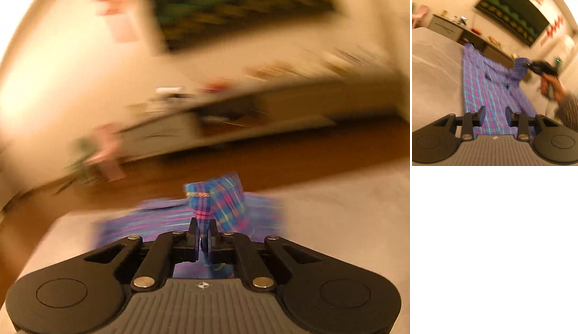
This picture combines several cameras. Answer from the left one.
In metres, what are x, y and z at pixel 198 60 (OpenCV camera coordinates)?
(-0.050, -0.848, 1.451)

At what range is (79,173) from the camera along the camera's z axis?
204.1cm

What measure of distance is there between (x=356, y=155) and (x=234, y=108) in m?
0.919

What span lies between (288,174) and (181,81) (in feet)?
3.684

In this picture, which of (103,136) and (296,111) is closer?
(296,111)

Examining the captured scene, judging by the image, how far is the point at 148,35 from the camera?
140.3cm

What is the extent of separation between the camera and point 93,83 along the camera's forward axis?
1.712 m

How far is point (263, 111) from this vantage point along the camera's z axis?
3.919 ft

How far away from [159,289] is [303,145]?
1421mm

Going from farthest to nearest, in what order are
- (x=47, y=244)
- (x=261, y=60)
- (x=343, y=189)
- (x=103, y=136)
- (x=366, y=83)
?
(x=103, y=136) → (x=261, y=60) → (x=366, y=83) → (x=47, y=244) → (x=343, y=189)

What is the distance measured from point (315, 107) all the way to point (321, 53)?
0.568m

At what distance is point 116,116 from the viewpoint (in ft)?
6.133

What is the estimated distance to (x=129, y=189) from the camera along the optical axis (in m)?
1.645

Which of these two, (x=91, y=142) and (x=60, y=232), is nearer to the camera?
(x=60, y=232)

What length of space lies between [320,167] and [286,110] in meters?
0.411

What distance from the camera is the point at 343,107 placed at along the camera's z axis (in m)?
1.041

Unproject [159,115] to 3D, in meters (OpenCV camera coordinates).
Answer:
(-0.326, -0.368, 1.384)

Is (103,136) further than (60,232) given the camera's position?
Yes

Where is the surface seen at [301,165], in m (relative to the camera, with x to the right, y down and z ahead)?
(0.576, -0.012, 1.100)

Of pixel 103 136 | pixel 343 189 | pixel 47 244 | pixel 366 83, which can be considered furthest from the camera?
pixel 103 136

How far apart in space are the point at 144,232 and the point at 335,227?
26.6 centimetres

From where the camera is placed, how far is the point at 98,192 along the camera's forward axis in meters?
1.855

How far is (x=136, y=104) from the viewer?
176.5cm
